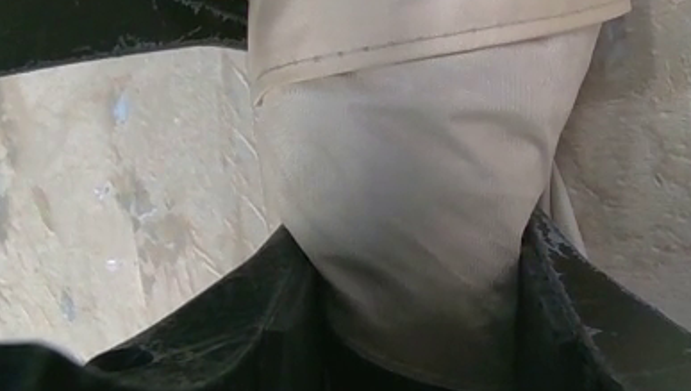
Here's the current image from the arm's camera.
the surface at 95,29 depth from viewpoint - 10.5 centimeters.
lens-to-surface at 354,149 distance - 10.5 centimeters.
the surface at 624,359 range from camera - 7.6 centimeters.
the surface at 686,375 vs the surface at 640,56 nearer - The surface at 686,375.
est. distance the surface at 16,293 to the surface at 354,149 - 19.1 centimeters.
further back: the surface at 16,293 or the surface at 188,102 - The surface at 16,293.
